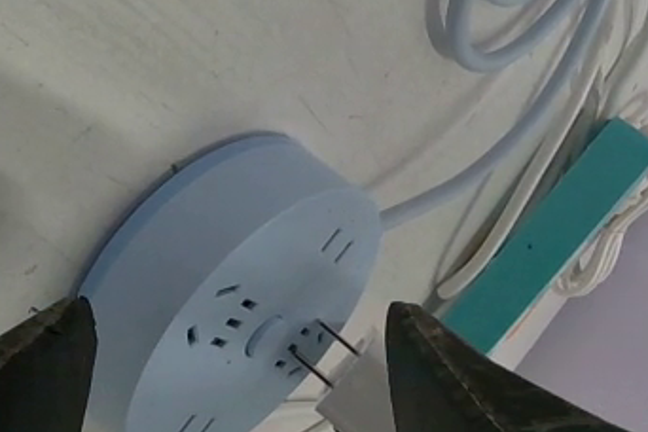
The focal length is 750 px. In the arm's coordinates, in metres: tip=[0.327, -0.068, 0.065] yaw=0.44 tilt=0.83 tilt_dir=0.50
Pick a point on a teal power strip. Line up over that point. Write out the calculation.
Teal power strip: pixel (616, 160)
Going straight down, the gripper lands at: (91, 204)
Error right in the image ≈ 0.283 m
Error up in the image ≈ -0.146 m (as if seen from straight overhead; perspective puts the point's pixel above the landing spot)
Image right, in the arm's axes = (cos(yaw), sin(yaw)) = (cos(0.44), sin(0.44)) = (0.905, 0.426)
Image up, in the arm's axes = (-sin(yaw), cos(yaw)) = (-0.426, 0.905)
Move = error right × image right + error up × image up = 0.283 × (0.905, 0.426) + (-0.146) × (-0.426, 0.905) = (0.318, -0.012) m
New position = tip + move = (0.327, -0.068) + (0.318, -0.012) = (0.645, -0.080) m
Length of the move = √(0.318² + (-0.012)²) = 0.318 m
Lined up before moving (within 0.02 m)? 0.318 ≥ 0.02, so no
